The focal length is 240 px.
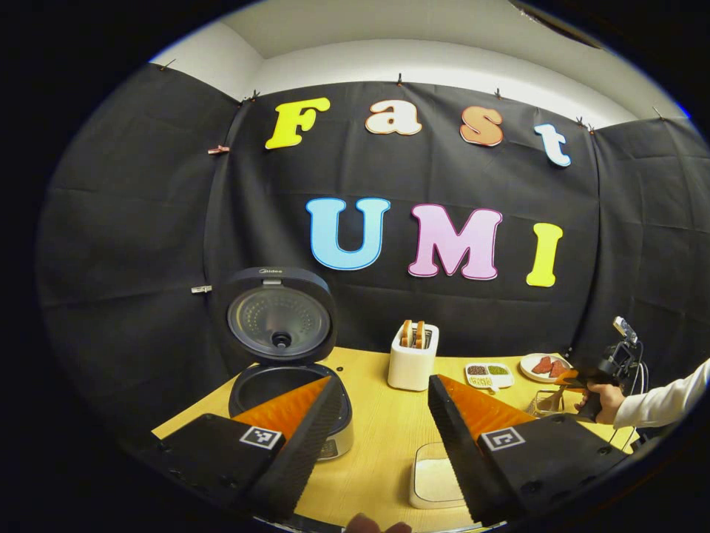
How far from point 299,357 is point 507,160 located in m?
1.048

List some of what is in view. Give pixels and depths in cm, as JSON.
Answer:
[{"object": "rice cooker", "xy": [287, 374], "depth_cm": 46.1}]

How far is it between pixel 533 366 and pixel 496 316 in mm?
296

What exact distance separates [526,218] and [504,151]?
0.332 meters

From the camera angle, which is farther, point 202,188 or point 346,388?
point 202,188

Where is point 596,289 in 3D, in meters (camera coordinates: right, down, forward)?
(1.055, 0.113, 0.642)

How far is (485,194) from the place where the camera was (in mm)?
786

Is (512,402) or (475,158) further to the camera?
(475,158)

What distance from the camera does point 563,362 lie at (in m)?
0.526

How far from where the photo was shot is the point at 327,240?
973 mm

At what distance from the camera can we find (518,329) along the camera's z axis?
31.40 inches

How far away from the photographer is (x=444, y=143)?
81.6cm

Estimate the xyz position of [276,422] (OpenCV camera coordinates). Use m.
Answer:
(-0.041, 0.081, 0.085)

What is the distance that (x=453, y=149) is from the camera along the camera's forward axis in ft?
2.653

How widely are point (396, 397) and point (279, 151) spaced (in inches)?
48.31

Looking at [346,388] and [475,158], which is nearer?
[346,388]

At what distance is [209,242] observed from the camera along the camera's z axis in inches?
38.49

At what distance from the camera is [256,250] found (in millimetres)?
1027
